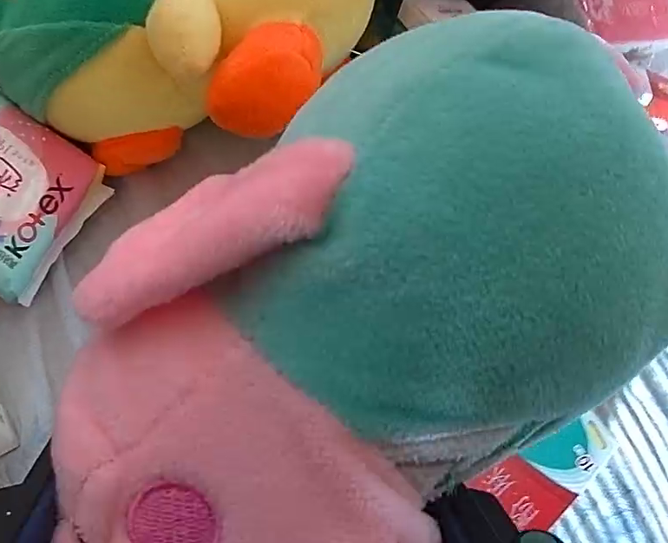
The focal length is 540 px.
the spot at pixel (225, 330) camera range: 0.08 m
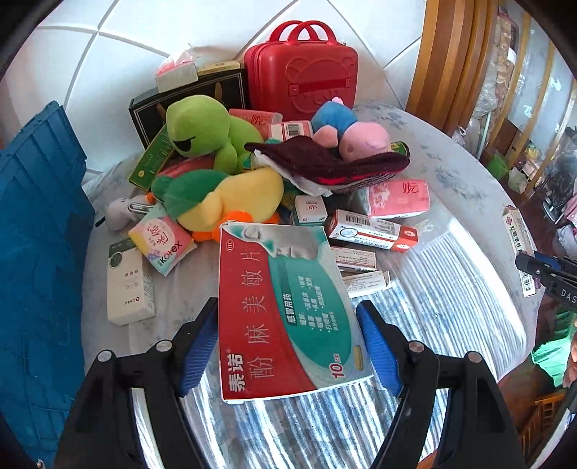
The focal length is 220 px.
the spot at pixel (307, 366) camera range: 0.09 m
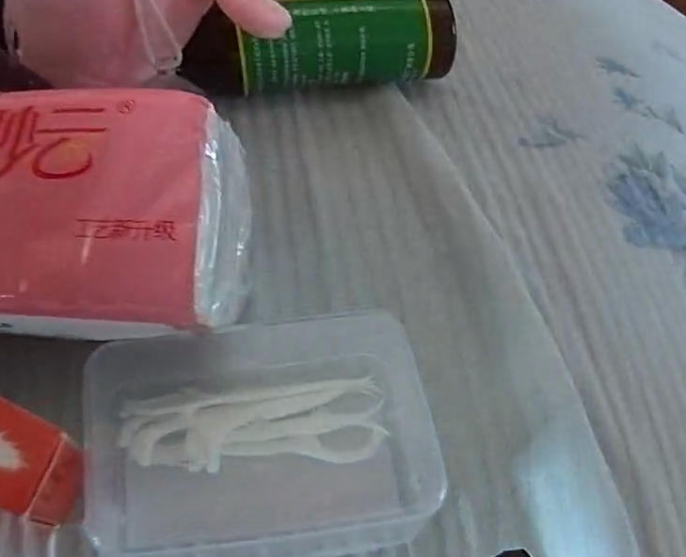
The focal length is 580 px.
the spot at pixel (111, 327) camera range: 0.12 m
